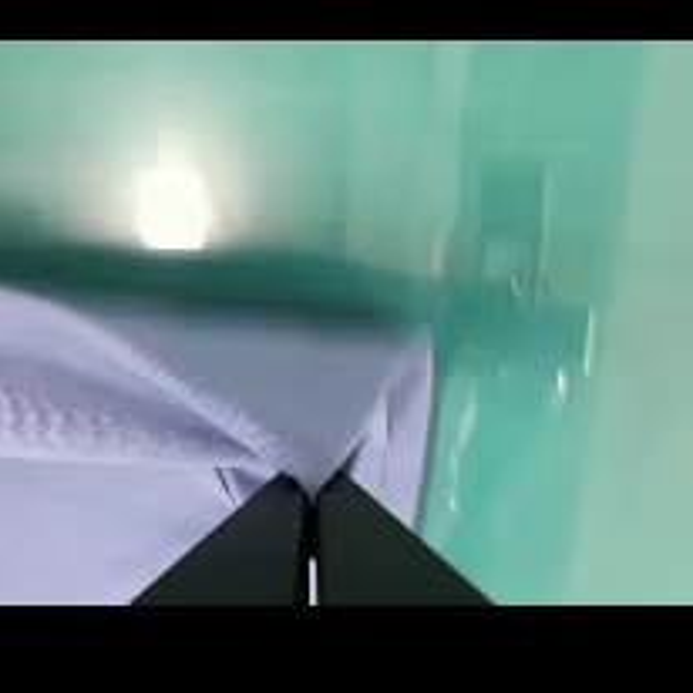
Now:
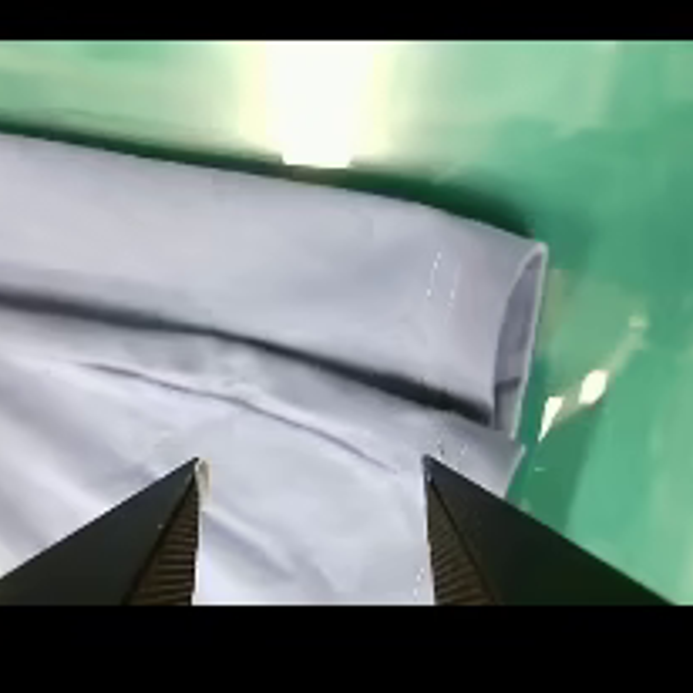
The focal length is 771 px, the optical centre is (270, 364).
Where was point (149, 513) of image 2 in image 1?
on the gripper
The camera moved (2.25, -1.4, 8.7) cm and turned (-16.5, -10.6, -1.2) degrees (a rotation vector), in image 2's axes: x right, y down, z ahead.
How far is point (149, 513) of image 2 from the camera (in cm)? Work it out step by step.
Match in image 1: it moves with the camera, so can't triangulate
Estimated depth ~ 13.6 cm
